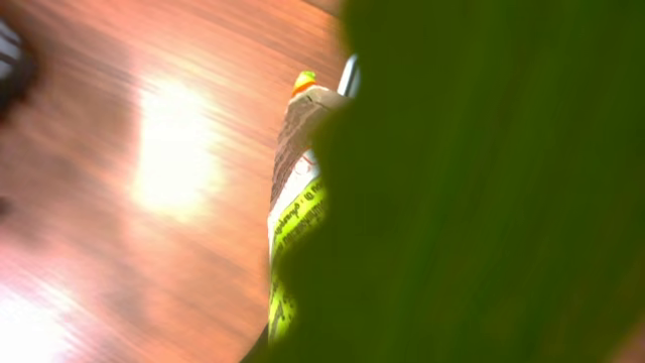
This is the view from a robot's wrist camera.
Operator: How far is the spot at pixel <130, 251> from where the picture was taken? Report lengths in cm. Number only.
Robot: 40.8
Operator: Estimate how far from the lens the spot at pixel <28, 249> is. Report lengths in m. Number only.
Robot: 0.402
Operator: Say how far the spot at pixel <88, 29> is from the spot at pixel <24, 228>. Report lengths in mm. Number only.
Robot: 290
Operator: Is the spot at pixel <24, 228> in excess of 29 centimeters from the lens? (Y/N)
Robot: Y
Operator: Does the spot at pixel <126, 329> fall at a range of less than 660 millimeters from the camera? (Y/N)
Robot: Y
